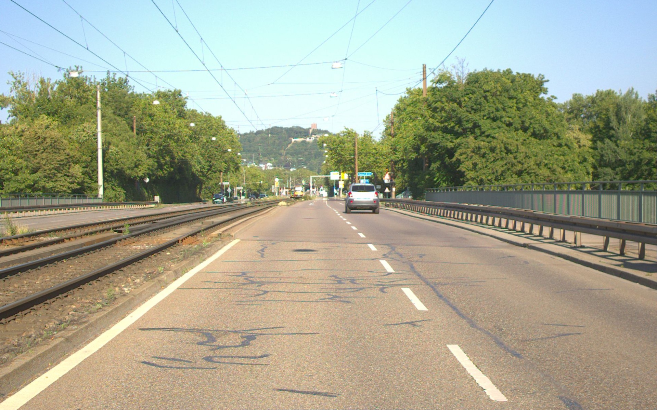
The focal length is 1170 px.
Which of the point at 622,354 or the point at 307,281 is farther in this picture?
the point at 307,281

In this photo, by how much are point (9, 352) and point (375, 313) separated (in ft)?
17.5

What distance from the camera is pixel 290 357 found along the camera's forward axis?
10.5 m

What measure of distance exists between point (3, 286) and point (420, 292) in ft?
19.4

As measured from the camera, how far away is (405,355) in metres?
10.6

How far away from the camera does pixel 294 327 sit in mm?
12540

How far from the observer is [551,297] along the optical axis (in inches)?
624

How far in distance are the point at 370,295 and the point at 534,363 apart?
20.3 ft

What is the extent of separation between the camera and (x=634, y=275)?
18485 mm

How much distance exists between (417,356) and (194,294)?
612 centimetres

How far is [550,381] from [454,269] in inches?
448

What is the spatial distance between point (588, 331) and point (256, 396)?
4973 millimetres

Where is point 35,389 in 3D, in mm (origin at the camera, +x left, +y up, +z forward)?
(2162, -1395, 8720)

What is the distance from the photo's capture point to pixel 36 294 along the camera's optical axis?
1566 centimetres

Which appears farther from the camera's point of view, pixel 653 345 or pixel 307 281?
pixel 307 281

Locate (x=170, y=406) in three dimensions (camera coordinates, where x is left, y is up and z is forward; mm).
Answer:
(1075, -1415, 8107)

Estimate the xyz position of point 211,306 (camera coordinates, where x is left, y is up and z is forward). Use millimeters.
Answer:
(1432, -1312, 14618)

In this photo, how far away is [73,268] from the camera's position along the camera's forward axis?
65.8 ft

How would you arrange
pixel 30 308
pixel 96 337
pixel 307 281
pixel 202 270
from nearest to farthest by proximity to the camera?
pixel 96 337 → pixel 30 308 → pixel 307 281 → pixel 202 270

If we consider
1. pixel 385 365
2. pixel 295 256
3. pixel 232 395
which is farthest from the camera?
pixel 295 256

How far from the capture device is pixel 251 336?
470 inches

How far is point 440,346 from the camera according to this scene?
1118cm
